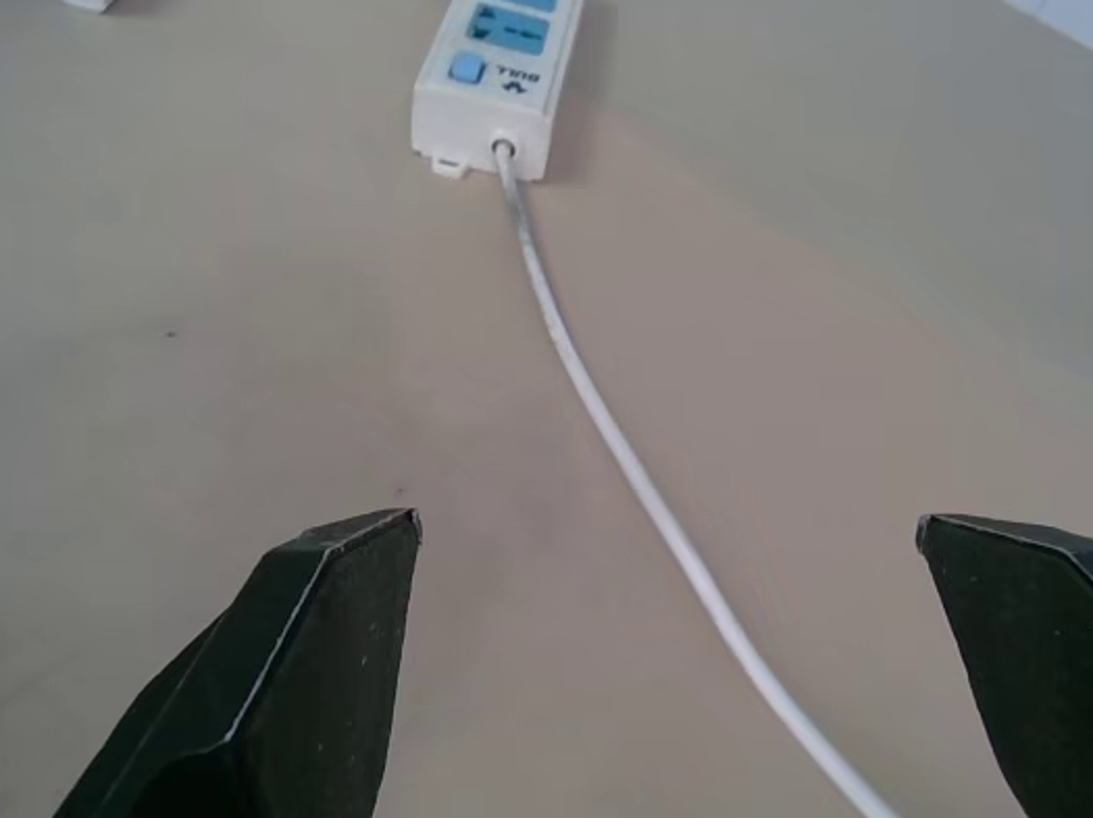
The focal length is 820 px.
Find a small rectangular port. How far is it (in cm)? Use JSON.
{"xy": [500, 28], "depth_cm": 35.7}
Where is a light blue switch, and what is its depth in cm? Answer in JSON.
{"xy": [467, 65], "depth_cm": 33.4}
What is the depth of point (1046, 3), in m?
0.57
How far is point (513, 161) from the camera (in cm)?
34.7
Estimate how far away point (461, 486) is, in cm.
26.6
